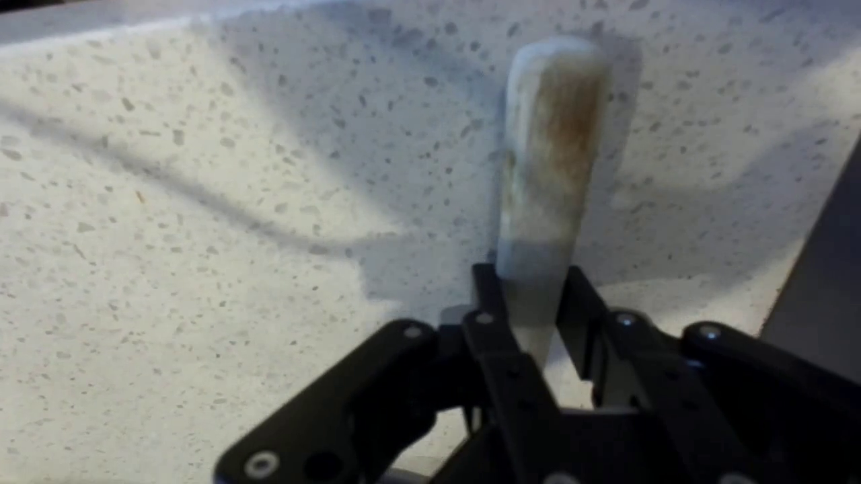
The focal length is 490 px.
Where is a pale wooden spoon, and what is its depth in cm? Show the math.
Location: (555, 148)
Opposite edges: (501, 191), (586, 207)
Apparent size = √((586 − 501)² + (207 − 191)²) = 86 px
Physical size ≈ 2.4 cm
Depth = focal length × physical size / apparent size = 490 × 2.4 / 86 = 13.7 cm
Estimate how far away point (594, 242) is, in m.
0.173
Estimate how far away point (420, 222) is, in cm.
15.8
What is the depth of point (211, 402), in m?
0.207
